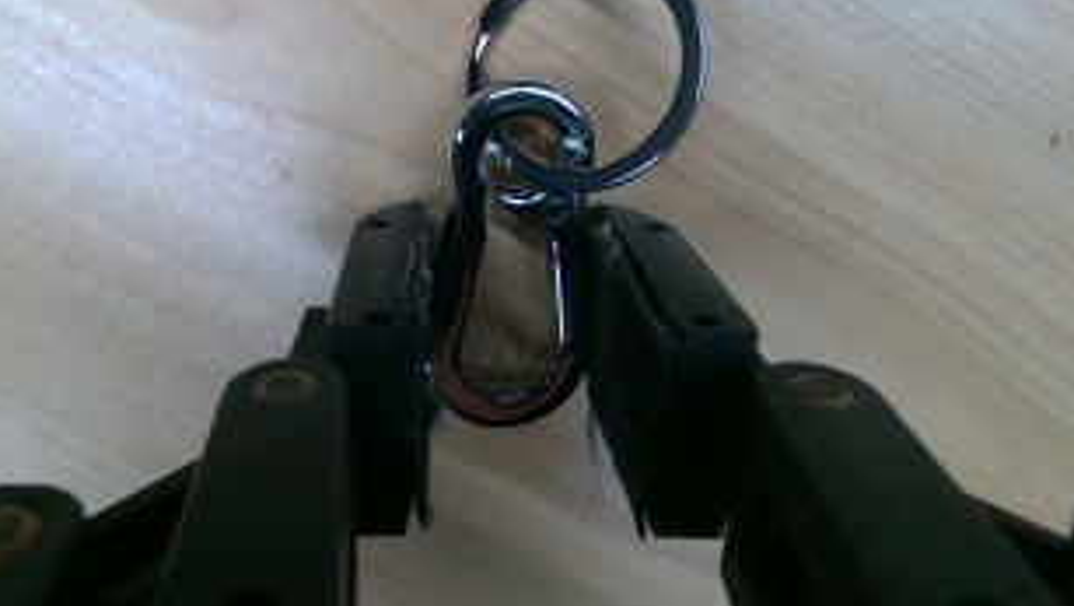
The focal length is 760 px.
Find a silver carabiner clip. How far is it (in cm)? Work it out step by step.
Pixel: (516, 401)
Opposite edges: (509, 425), (516, 86)
Size in pixels = sqrt((516 - 509)^2 + (425 - 86)^2) = 339 px
Actual size ≈ 4.2 cm
Depth = focal length * actual size / size in pixels = 760 * 4.2 / 339 = 9.4 cm
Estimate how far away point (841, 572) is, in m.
0.054
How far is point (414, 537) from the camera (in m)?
0.122
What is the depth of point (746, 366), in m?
0.072
